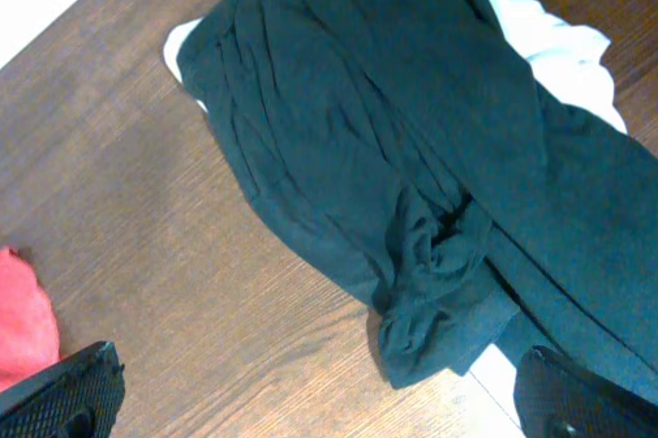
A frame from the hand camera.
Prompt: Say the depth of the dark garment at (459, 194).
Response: Around 345 mm.

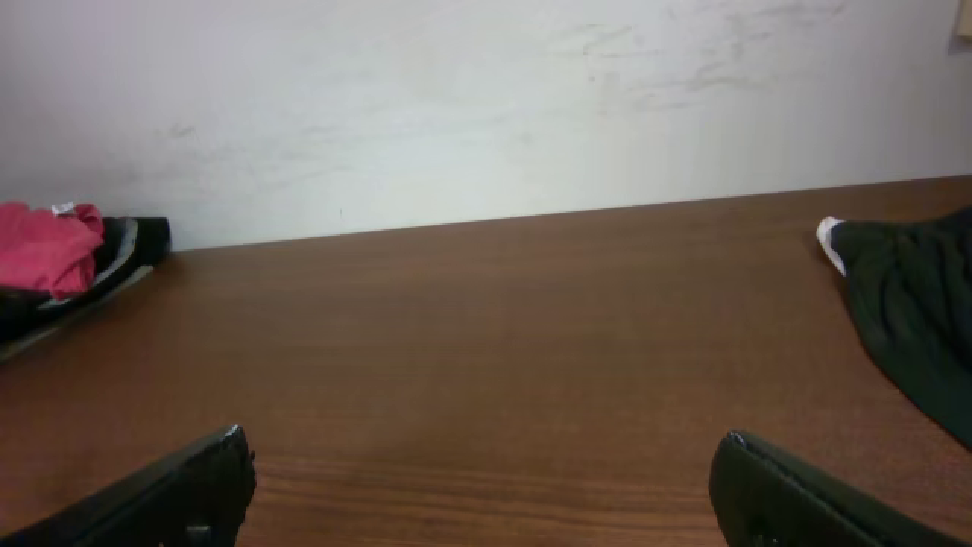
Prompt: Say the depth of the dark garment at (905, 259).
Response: Around 374 mm.

